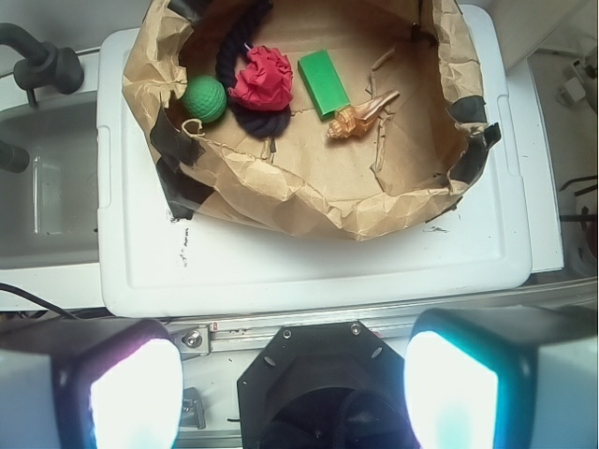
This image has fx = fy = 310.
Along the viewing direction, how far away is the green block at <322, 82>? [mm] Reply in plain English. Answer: The range from the camera to the green block at <322, 82> is 285 millimetres.
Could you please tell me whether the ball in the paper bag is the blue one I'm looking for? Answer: The ball in the paper bag is actually green, not blue.
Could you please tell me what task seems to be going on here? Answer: The gripper seems to be positioned to pick objects out of an open paper bag.
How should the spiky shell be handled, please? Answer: Grip it gently, as it may chip.
